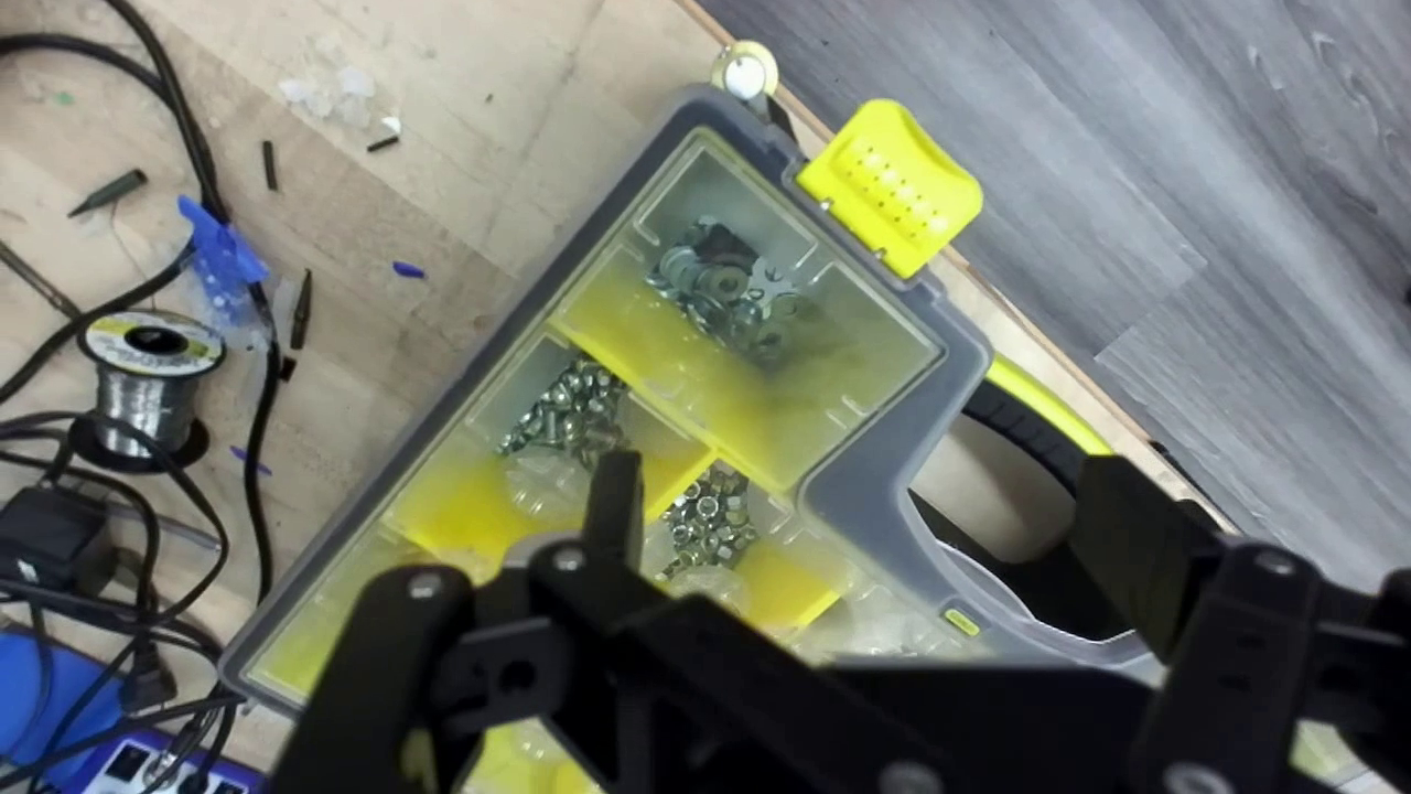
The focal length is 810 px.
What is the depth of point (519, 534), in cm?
30.9
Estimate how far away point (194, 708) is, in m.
0.445
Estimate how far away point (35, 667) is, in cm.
46.2
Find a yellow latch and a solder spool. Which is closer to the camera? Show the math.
Yellow latch: pixel (893, 186), depth ≈ 23.9 cm
Solder spool: pixel (148, 386), depth ≈ 34.7 cm
Comparison: 23.9 < 34.7
Closer to the camera: yellow latch
